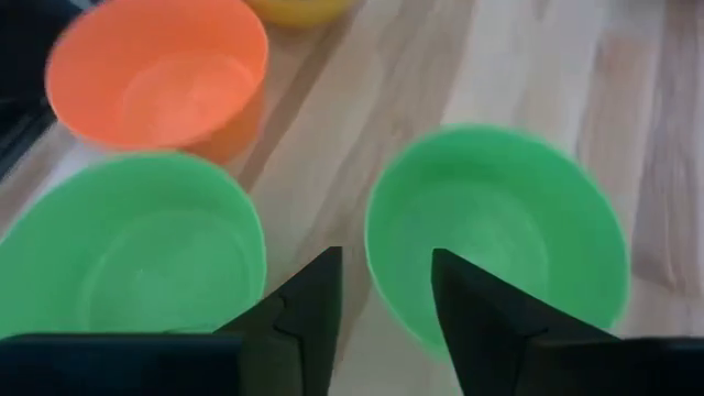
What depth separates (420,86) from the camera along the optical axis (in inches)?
9.95

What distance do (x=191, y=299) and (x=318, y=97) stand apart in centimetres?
15.0

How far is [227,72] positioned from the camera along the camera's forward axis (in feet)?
0.817

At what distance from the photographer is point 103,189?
0.580 ft

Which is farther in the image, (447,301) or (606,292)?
(606,292)

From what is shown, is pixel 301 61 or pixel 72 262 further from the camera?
pixel 301 61

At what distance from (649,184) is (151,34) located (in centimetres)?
33.1

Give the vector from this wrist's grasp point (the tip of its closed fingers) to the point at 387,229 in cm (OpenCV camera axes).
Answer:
(0.8, -0.3, 9.0)

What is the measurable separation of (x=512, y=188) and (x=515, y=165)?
1.9 centimetres

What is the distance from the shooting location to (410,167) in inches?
7.66

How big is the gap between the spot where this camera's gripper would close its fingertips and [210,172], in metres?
0.107

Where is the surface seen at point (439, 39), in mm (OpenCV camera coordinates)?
(65, -124, 271)

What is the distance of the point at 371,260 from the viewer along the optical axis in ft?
0.522

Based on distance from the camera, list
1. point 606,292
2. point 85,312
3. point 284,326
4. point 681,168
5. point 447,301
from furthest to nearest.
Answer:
1. point 681,168
2. point 85,312
3. point 606,292
4. point 447,301
5. point 284,326

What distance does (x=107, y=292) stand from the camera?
19.3cm

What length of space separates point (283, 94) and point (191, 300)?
0.475 feet

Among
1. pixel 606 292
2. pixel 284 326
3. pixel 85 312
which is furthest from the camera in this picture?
pixel 85 312

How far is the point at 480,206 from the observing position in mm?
216

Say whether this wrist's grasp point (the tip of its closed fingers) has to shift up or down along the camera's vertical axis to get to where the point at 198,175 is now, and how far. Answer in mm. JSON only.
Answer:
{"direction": "up", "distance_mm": 32}

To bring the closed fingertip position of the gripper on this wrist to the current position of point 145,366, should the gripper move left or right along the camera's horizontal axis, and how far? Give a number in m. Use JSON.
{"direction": "left", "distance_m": 0.032}

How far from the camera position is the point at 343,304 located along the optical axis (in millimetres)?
194

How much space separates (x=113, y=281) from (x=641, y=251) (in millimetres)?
302

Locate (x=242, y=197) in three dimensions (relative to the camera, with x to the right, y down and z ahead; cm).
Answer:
(-5.3, -0.2, 17.2)

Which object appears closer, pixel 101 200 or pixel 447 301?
pixel 447 301

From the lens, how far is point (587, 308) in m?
0.168

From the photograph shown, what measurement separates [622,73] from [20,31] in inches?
17.56

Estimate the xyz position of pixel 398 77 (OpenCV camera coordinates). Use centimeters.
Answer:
(3.2, -8.9, 25.6)
